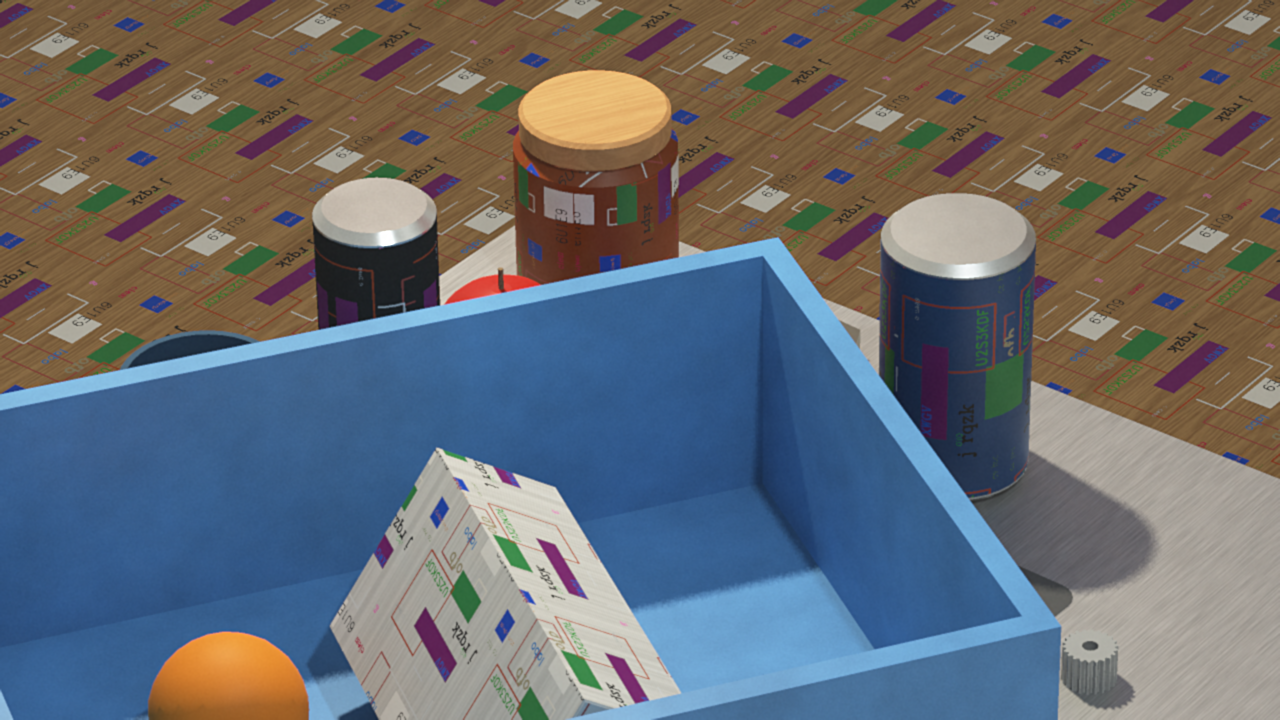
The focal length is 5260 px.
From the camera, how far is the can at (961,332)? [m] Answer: 2.23
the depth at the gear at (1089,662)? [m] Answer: 2.16
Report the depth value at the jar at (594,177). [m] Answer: 2.36
